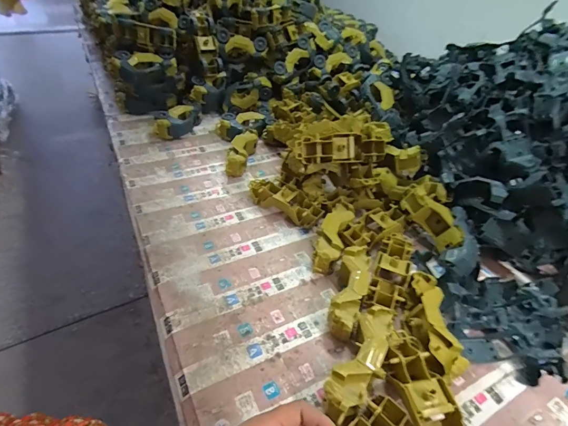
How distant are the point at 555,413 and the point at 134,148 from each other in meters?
1.01

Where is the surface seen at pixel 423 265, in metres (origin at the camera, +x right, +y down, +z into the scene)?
(0.262, 0.098, 0.611)

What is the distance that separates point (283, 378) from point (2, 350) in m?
1.30

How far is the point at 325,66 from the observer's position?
1.04m

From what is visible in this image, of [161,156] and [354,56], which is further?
[354,56]

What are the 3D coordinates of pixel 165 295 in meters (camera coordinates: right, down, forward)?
(-0.199, 0.138, 0.542)

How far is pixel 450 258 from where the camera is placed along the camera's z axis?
561mm

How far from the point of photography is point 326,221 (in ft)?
2.04

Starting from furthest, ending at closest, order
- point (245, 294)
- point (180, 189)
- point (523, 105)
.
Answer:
1. point (180, 189)
2. point (523, 105)
3. point (245, 294)

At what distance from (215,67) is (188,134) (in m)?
0.23

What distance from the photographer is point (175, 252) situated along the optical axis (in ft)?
2.00

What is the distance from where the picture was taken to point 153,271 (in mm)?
578

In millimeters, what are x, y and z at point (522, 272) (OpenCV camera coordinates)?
(456, 114, 623)

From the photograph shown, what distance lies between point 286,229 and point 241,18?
84.5cm

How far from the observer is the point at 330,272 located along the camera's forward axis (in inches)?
23.47

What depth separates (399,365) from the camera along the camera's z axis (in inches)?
17.00

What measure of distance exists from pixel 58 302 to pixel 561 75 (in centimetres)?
173.5

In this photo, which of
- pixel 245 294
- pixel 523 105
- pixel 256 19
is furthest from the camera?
pixel 256 19

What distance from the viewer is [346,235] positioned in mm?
633

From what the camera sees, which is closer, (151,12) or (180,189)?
(180,189)

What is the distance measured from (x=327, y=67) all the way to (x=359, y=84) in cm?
15.0

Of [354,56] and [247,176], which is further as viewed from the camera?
[354,56]

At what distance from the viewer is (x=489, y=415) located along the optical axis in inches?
17.05
